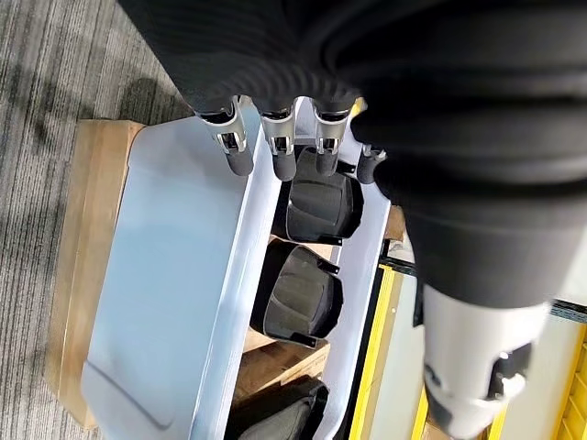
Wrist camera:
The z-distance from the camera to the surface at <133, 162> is 0.361 m.
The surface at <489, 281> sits 0.056 m from the camera.
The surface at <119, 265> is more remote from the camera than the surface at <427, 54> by 0.304 m.
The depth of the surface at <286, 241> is 0.351 m.
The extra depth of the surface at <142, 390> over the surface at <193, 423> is 0.076 m.
